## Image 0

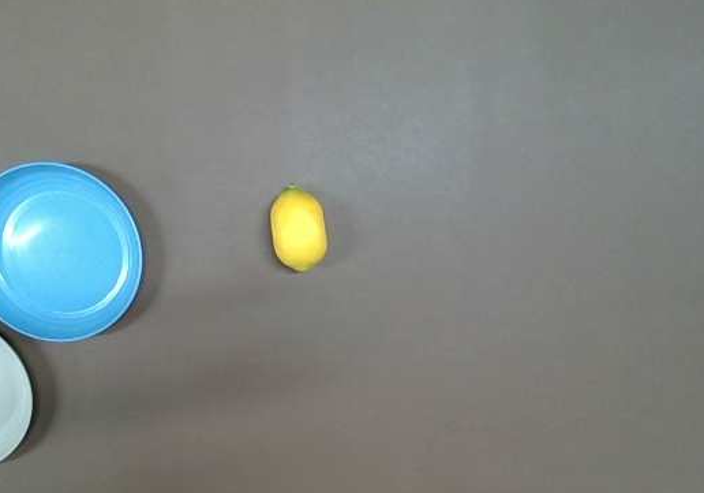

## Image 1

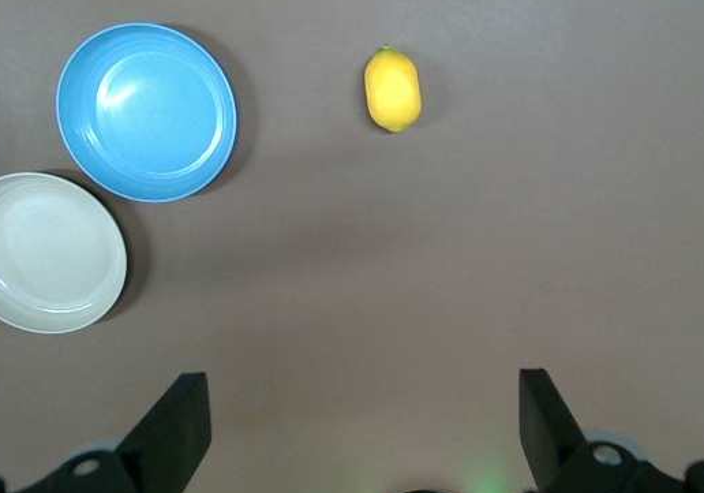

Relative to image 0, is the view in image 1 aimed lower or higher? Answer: lower
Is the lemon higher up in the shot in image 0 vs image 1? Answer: no
